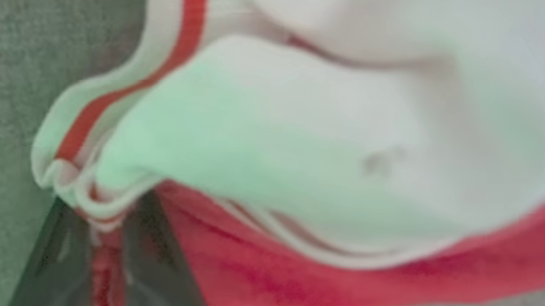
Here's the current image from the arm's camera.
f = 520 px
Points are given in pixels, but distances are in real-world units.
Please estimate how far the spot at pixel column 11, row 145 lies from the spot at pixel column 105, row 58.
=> 2 cm.
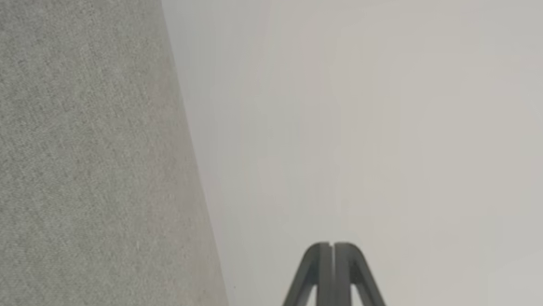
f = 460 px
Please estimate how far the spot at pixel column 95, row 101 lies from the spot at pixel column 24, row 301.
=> 11 cm.
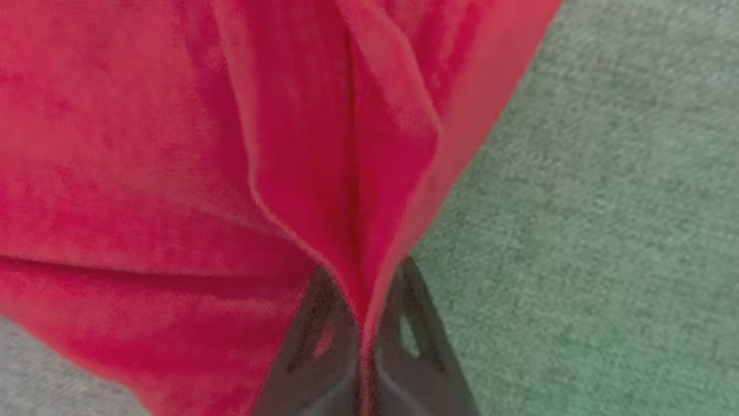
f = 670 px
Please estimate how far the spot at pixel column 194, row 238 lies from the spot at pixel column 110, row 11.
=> 3 cm.
